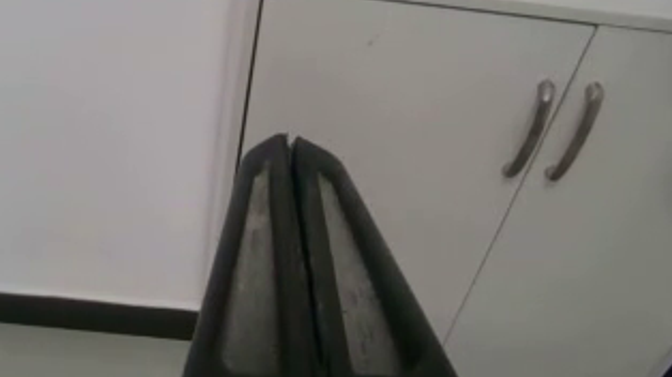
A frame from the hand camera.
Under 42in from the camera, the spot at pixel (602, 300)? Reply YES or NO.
YES
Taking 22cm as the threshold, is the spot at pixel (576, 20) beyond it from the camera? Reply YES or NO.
YES
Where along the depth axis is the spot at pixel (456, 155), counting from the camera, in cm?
That's 50.1cm.
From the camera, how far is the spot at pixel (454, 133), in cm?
That's 48.7cm.
